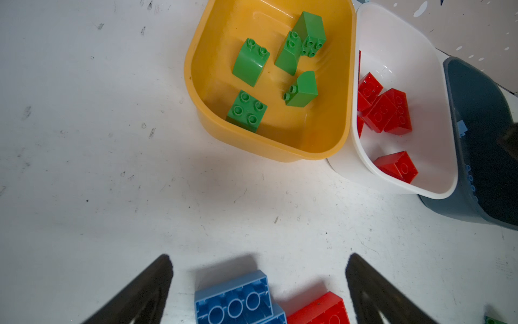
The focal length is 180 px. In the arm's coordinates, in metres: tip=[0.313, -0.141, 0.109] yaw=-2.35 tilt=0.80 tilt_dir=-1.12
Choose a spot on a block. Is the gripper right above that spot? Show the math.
Block: pixel (236, 300)
Spot straight below the gripper: (224, 239)
Offset right in the image ≈ 0.010 m
Offset up in the image ≈ -0.045 m
Image right, in the arm's axes = (cos(yaw), sin(yaw)) = (cos(-2.35), sin(-2.35)) = (-0.703, -0.711)
Image up, in the arm's axes = (-sin(yaw), cos(yaw)) = (0.711, -0.703)
Move = offset right · image right + offset up · image up = 0.010 · (-0.703, -0.711) + (-0.045) · (0.711, -0.703) = (-0.039, 0.025) m
Target = tip + move = (0.313, -0.141) + (-0.039, 0.025) = (0.274, -0.116) m
Distance to move = √((-0.039)² + 0.025²) = 0.046 m
Lined up (within 0.02 m)? 0.046 ≥ 0.02, so no
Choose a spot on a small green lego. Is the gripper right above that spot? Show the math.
Small green lego: pixel (245, 114)
Spot straight below the gripper: (224, 239)
Offset right in the image ≈ 0.008 m
Offset up in the image ≈ 0.111 m
Image right, in the arm's axes = (cos(yaw), sin(yaw)) = (cos(-2.35), sin(-2.35)) = (-0.703, -0.711)
Image up, in the arm's axes = (-sin(yaw), cos(yaw)) = (0.711, -0.703)
Move = offset right · image right + offset up · image up = 0.008 · (-0.703, -0.711) + 0.111 · (0.711, -0.703) = (0.073, -0.084) m
Target = tip + move = (0.313, -0.141) + (0.073, -0.084) = (0.386, -0.225) m
Distance to move = √(0.073² + (-0.084)²) = 0.111 m
Lined up (within 0.02 m)? 0.111 ≥ 0.02, so no
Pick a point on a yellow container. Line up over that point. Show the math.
Yellow container: pixel (297, 133)
Spot straight below the gripper: (224, 239)
Offset right in the image ≈ 0.089 m
Offset up in the image ≈ 0.118 m
Image right, in the arm's axes = (cos(yaw), sin(yaw)) = (cos(-2.35), sin(-2.35)) = (-0.703, -0.711)
Image up, in the arm's axes = (-sin(yaw), cos(yaw)) = (0.711, -0.703)
Move = offset right · image right + offset up · image up = 0.089 · (-0.703, -0.711) + 0.118 · (0.711, -0.703) = (0.021, -0.146) m
Target = tip + move = (0.313, -0.141) + (0.021, -0.146) = (0.334, -0.287) m
Distance to move = √(0.021² + (-0.146)²) = 0.148 m
Lined up to begin with (within 0.02 m)? 0.148 ≥ 0.02, so no
